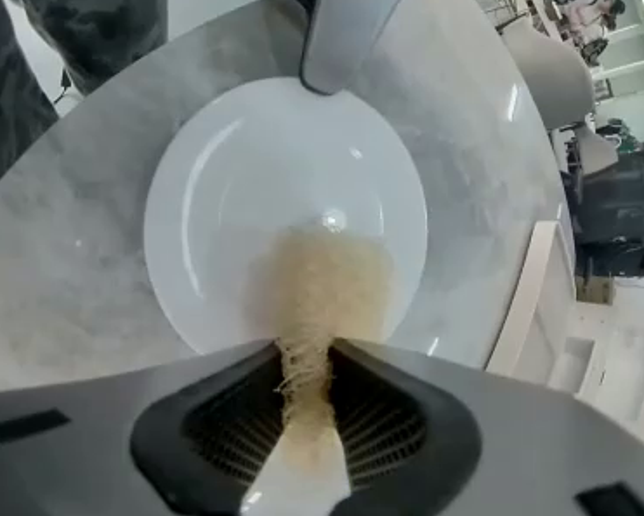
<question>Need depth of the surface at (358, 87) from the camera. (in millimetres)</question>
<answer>134 mm.</answer>
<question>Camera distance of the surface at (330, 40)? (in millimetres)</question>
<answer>81 mm.</answer>
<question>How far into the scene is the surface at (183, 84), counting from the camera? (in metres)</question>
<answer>0.092 m.</answer>
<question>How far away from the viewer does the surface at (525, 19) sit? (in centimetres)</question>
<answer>58.6 cm.</answer>
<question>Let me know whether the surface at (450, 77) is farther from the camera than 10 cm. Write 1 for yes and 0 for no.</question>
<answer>1</answer>
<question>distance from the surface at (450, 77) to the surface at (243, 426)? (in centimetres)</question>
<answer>26.6 cm.</answer>
